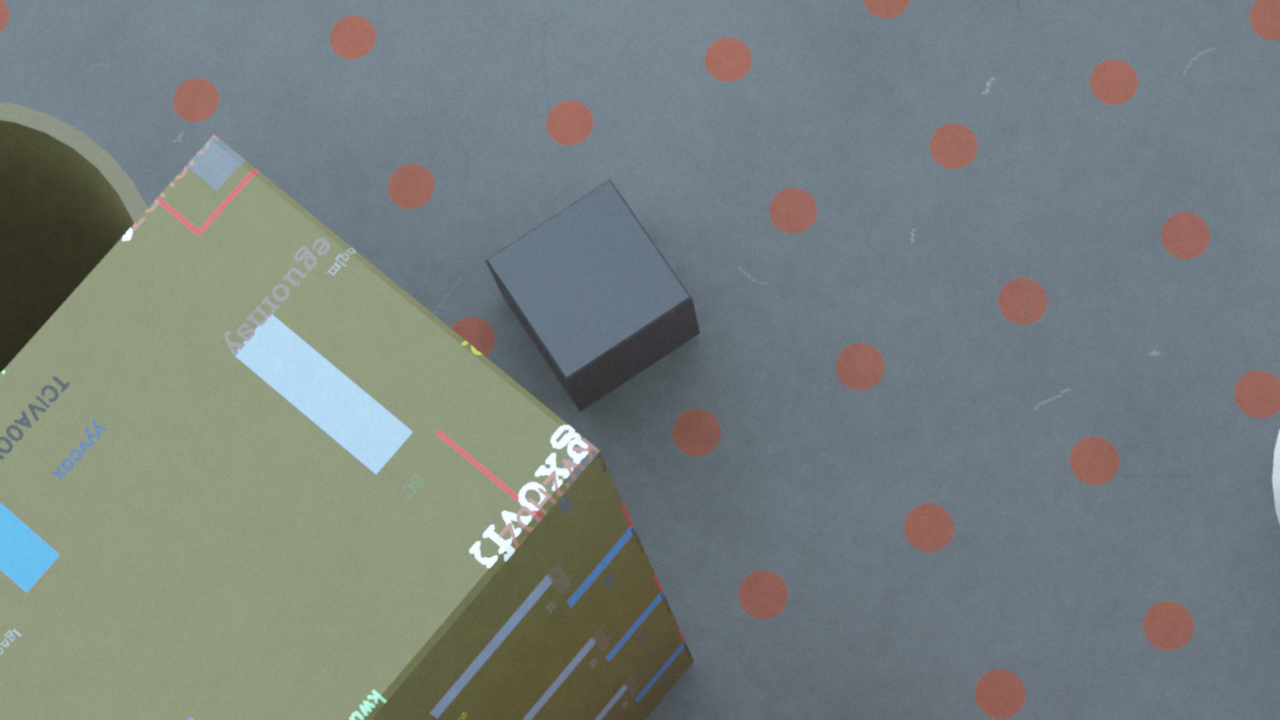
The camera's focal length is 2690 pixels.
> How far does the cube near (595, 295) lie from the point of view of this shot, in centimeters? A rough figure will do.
50 cm.
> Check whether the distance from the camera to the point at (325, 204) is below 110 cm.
Yes.
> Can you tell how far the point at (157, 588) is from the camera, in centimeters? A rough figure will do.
31 cm.
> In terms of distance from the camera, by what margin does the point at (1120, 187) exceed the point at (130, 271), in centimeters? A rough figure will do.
20 cm.
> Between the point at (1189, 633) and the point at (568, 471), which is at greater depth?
The point at (1189, 633).
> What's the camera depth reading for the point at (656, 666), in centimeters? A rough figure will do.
47 cm.
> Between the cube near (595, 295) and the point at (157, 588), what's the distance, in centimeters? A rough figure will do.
20 cm.
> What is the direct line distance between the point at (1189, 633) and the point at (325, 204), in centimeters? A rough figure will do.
19 cm.
